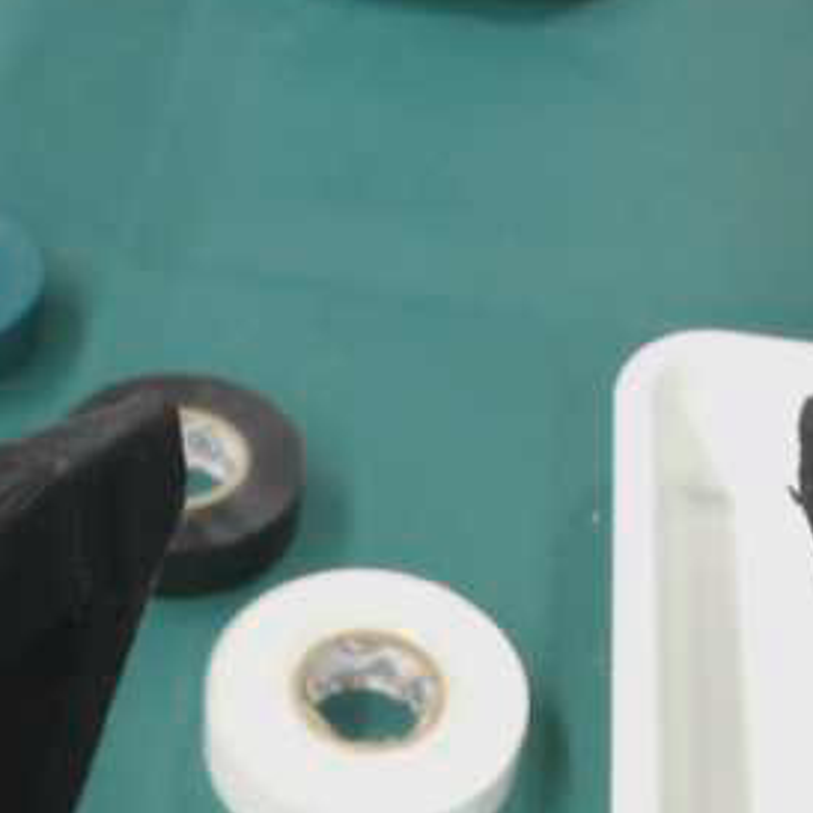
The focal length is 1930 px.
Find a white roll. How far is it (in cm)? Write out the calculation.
Pixel: (266, 728)
Edges: (203, 720), (528, 720)
Size in pixels = 528 - 203 = 325 px
Real size: about 7.6 cm
Distance from the camera = focal length * real size / size in pixels = 1930 * 7.6 / 325 = 45.1 cm
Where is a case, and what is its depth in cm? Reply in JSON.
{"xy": [641, 522], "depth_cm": 47.9}
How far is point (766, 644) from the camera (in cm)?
50.8
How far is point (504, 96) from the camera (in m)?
0.69
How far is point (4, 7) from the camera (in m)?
0.69
